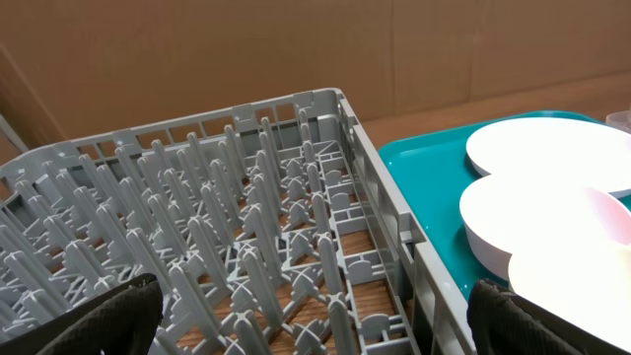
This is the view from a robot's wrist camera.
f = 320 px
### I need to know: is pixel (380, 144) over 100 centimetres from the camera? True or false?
False

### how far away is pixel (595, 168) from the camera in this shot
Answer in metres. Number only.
0.368

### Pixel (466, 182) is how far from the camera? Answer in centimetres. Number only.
39.1

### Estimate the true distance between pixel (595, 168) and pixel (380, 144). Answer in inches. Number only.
10.8

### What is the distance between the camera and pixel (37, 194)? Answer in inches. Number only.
18.0

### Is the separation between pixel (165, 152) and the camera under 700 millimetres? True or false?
True

